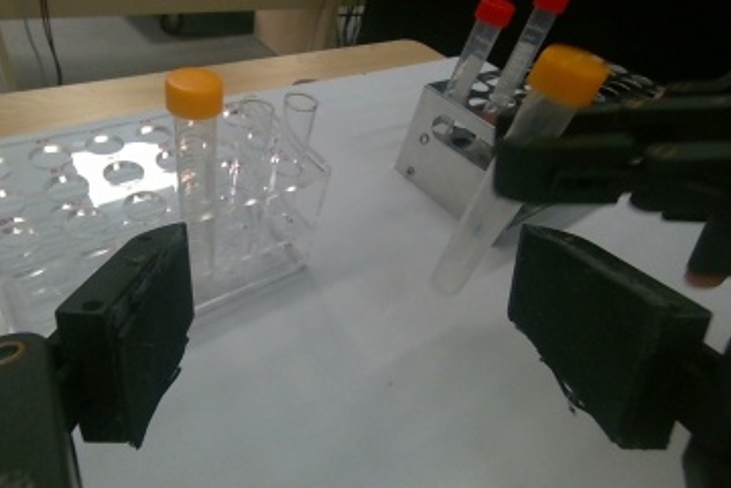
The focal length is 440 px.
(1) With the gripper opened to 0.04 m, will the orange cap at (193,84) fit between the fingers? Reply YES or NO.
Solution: YES.
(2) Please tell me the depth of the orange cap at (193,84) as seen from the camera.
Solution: About 157 mm.
